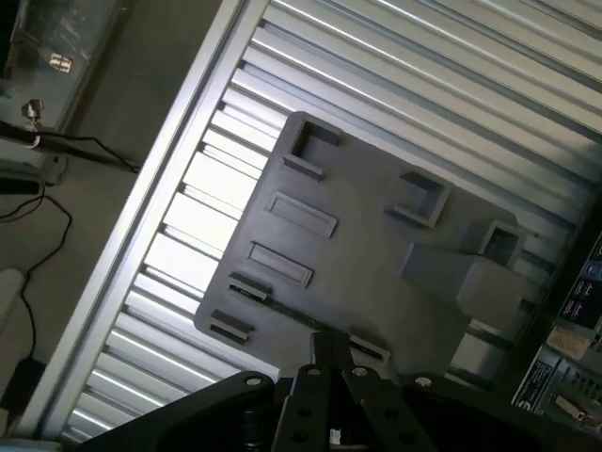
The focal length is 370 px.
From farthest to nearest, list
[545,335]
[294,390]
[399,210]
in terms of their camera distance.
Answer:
[545,335] > [399,210] > [294,390]

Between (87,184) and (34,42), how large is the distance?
41.5 cm

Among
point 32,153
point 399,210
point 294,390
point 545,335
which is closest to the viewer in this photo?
point 294,390

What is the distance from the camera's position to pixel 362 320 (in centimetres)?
31.8

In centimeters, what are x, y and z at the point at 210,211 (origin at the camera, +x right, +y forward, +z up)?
(-7.9, 32.6, 1.7)

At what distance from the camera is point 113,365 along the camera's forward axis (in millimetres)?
328

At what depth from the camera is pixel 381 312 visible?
0.318 meters

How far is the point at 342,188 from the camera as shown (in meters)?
0.316

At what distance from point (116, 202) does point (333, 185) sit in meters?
1.083

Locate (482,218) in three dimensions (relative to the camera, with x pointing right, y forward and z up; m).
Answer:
(0.149, 0.303, 0.009)

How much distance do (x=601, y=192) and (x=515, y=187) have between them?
0.212 ft

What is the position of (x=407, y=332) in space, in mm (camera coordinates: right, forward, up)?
(93, 319, -89)

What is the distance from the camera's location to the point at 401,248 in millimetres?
316

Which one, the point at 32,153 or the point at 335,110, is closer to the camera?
the point at 335,110

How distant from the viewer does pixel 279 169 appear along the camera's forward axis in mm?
317

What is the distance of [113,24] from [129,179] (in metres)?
0.459

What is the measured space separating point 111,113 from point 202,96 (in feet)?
3.333

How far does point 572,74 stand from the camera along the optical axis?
1.044 feet

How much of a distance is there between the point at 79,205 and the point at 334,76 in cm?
116.1

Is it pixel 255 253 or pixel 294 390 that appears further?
pixel 255 253

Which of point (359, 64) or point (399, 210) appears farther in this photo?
point (359, 64)

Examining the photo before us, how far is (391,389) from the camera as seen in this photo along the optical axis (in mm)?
95

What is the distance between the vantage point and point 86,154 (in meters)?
0.504
